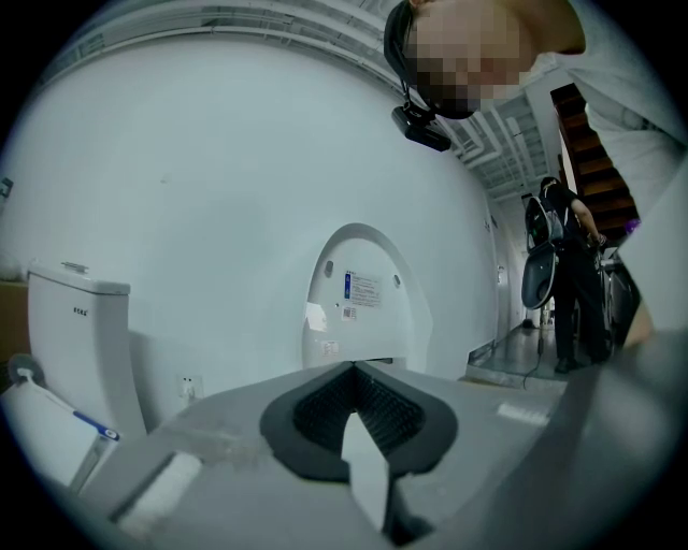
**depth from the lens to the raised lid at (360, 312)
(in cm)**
About 46.9 centimetres.

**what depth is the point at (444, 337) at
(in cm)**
84.5 centimetres, roughly.

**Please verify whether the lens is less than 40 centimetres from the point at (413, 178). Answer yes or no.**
no

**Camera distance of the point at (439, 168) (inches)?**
Approximately 42.7 inches.

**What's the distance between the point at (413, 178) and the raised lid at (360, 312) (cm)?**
Somewhere around 87.8 centimetres.

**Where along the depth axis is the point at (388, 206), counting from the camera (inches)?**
27.7 inches, roughly.

